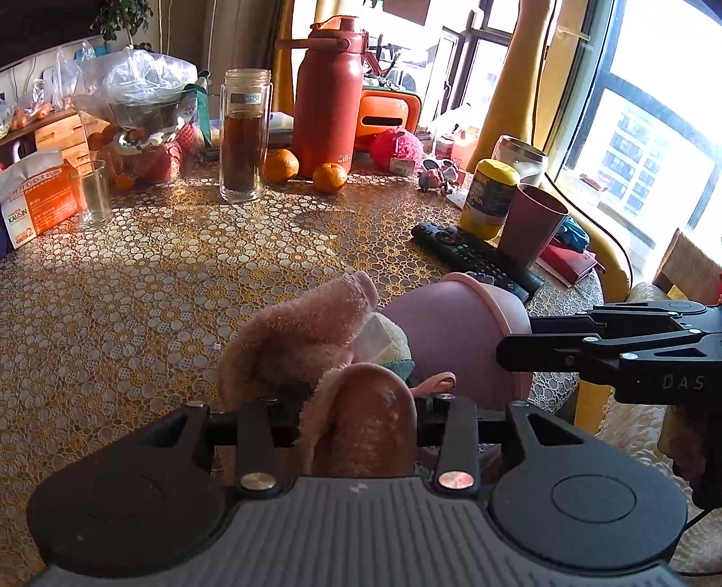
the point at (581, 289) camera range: 43.1 centimetres
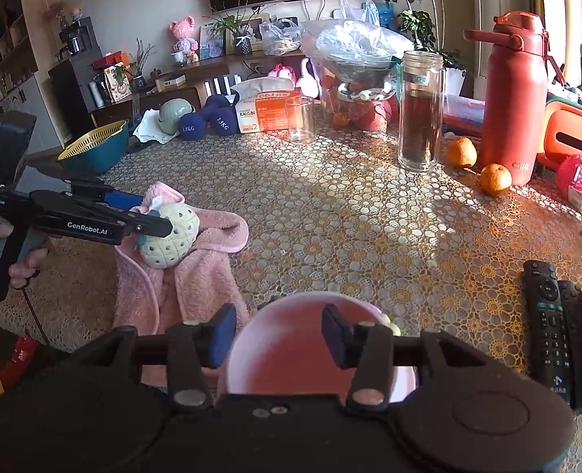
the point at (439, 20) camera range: 124.7 centimetres
